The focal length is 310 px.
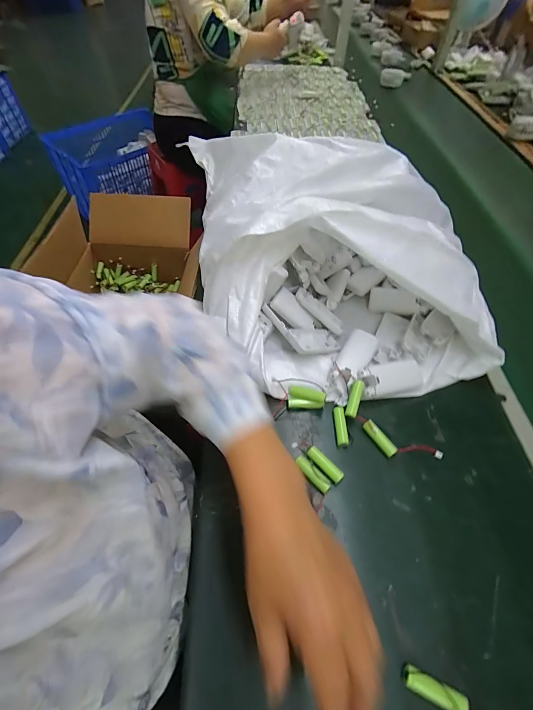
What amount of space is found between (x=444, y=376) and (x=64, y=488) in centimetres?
45.9

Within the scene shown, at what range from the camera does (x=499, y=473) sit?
1.250 ft

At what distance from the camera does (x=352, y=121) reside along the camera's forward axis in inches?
37.58

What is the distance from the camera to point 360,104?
3.481ft

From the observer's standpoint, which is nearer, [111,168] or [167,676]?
[167,676]

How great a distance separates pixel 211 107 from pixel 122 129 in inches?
35.47

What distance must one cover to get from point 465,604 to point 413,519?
8.2 cm

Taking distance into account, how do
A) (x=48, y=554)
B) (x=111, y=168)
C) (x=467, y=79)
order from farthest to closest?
(x=111, y=168)
(x=467, y=79)
(x=48, y=554)

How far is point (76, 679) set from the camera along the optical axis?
178mm

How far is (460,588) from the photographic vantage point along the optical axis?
31.8 centimetres

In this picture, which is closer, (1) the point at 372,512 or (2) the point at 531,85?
(1) the point at 372,512

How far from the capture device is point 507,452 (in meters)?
0.395

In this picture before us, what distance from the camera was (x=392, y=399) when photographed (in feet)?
1.444

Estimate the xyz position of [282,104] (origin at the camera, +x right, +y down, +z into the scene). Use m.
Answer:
(0.053, -0.843, 1.053)

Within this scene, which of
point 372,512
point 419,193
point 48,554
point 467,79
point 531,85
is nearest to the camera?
point 48,554

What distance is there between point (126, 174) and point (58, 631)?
6.414ft

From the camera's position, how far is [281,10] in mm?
1238

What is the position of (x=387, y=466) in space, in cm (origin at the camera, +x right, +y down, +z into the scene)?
(15.0, 13.8, 38.8)

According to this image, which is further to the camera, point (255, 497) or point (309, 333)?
point (309, 333)

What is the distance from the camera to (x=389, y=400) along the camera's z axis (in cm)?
43.9

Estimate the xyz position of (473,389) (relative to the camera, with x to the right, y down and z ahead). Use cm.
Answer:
(29.5, 4.8, 44.4)

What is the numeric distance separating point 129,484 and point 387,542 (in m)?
0.279

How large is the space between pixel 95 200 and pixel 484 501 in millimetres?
1016
